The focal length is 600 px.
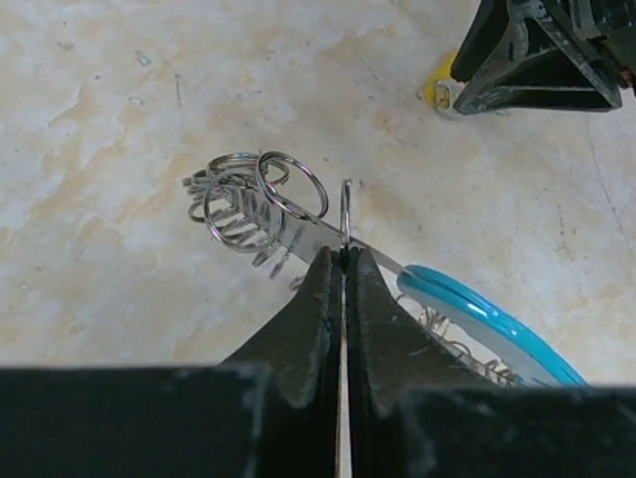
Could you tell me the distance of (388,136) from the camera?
1.066 feet

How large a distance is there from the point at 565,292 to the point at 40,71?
11.51 inches

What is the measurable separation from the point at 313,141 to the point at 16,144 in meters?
0.143

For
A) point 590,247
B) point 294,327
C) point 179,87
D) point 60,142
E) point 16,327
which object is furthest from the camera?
point 590,247

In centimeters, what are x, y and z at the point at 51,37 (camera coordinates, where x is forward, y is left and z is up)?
(30.3, 13.6, 10.2)

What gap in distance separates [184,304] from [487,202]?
0.167m

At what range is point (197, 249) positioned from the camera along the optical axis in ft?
0.941

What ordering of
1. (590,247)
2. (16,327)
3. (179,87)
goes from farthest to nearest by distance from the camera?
1. (590,247)
2. (179,87)
3. (16,327)

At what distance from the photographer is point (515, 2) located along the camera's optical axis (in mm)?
197

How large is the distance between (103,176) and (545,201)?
0.234 m

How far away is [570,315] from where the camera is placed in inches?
12.41

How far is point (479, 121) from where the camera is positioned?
1.115 feet

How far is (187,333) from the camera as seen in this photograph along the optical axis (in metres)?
0.275

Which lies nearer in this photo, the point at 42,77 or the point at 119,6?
the point at 42,77

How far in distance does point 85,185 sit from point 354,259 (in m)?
0.190

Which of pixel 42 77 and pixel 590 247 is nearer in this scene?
pixel 42 77

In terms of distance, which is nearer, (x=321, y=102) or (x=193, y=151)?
(x=193, y=151)

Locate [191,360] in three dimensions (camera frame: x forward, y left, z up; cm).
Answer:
(27.2, 5.5, -5.3)

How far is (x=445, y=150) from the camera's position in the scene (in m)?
0.329

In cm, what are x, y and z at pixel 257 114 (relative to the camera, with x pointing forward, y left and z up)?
(31.3, 3.1, 6.5)

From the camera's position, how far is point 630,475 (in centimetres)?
3.1

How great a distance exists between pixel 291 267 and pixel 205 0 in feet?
0.518

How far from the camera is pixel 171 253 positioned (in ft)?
0.930
